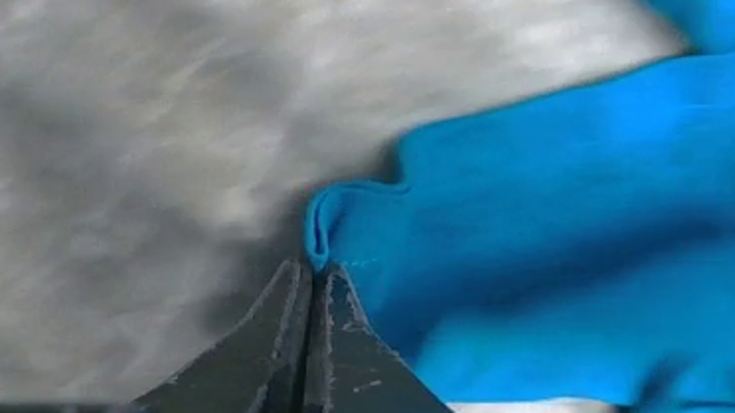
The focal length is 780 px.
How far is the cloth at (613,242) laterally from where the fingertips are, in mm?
right 74 millimeters
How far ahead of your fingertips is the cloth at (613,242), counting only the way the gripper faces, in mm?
approximately 37 millimeters
